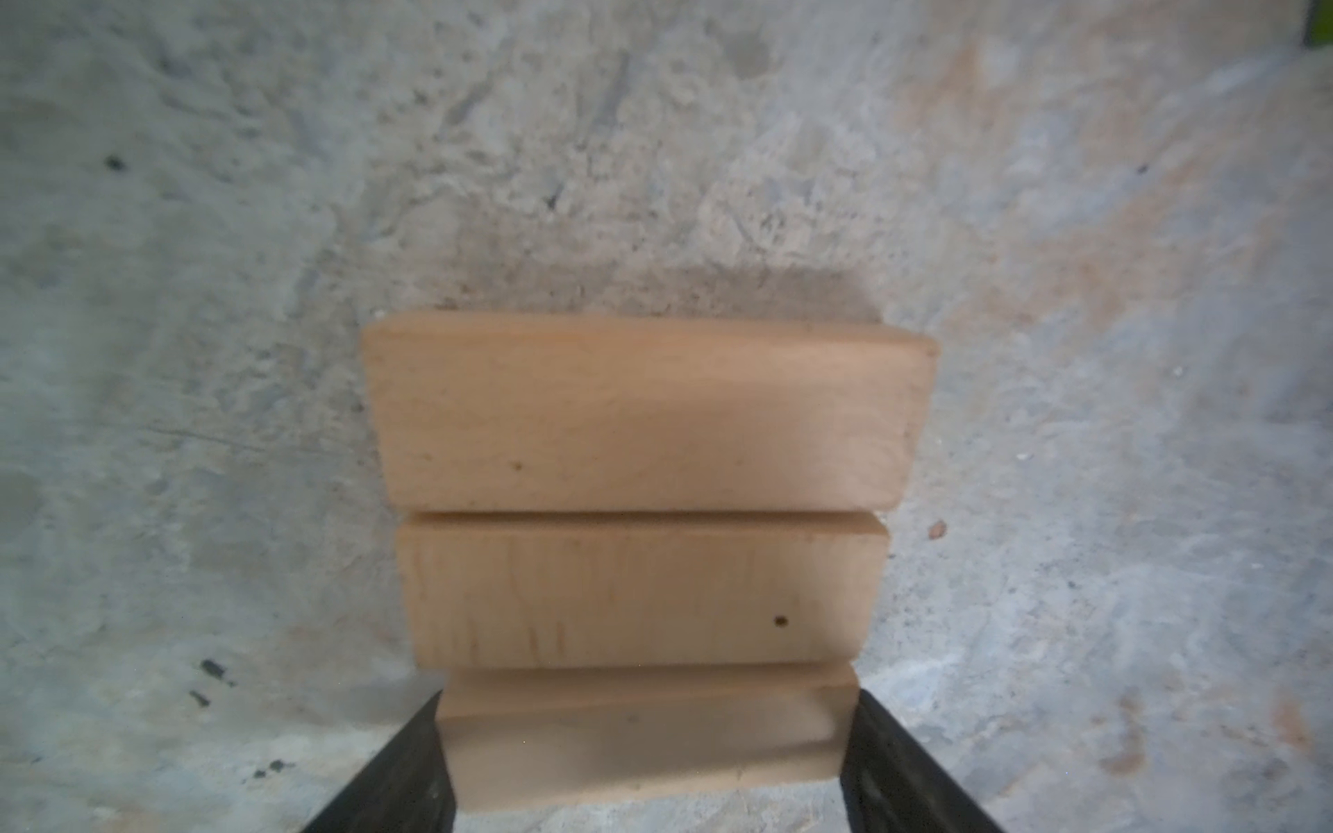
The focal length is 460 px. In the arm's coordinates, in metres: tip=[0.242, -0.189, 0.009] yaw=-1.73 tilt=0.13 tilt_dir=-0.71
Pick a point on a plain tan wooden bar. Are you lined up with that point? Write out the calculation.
Plain tan wooden bar: pixel (642, 743)
Spot straight below the gripper: (638, 714)
Offset right in the picture ≈ 0.000 m
Offset up in the picture ≈ 0.006 m (measured in the arm's xy plane; from this camera angle, the point appears below the landing spot)
Picture right, in the arm's axes = (cos(yaw), sin(yaw)) = (cos(-1.73), sin(-1.73)) = (-0.159, -0.987)
Picture up, in the arm's axes = (-sin(yaw), cos(yaw)) = (0.987, -0.159)
Move = offset right × picture right + offset up × picture up = 0.000 × (-0.159, -0.987) + 0.006 × (0.987, -0.159) = (0.006, -0.001) m
Target = tip + move = (0.242, -0.189) + (0.006, -0.001) = (0.248, -0.190) m
Length of the move = √(0.006² + (-0.001)²) = 0.006 m
Lined up (within 0.02 m)? 0.006 < 0.02, so yes
